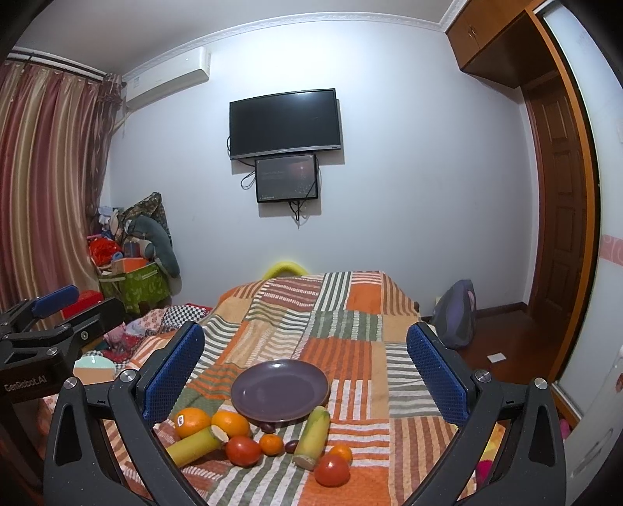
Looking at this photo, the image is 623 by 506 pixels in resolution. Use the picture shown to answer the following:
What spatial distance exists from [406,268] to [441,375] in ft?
5.30

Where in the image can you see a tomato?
[331,470]

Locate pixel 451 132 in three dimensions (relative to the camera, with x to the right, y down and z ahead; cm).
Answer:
(104.2, -89.0, 130.0)

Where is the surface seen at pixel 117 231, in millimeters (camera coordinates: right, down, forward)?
(-1453, -205, 1452)

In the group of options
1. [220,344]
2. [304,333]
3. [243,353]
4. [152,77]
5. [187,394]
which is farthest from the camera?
[152,77]

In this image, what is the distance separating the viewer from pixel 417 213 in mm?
1464

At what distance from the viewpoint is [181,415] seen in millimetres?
289

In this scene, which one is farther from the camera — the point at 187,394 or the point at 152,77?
the point at 152,77

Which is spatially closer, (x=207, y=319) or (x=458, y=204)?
(x=207, y=319)

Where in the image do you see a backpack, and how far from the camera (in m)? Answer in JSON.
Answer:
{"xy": [456, 311], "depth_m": 1.296}

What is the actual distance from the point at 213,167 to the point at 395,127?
127.8 cm

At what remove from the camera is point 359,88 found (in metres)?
1.31

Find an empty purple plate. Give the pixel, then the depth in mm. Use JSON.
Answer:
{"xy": [280, 389], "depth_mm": 425}

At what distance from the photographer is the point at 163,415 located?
0.07m

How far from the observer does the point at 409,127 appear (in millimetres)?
1337

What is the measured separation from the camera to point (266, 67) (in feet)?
4.36

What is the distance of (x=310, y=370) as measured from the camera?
1.553 ft

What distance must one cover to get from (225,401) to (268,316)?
1.116ft

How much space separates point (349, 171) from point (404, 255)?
67.1 centimetres

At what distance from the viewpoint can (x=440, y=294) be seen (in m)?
1.57
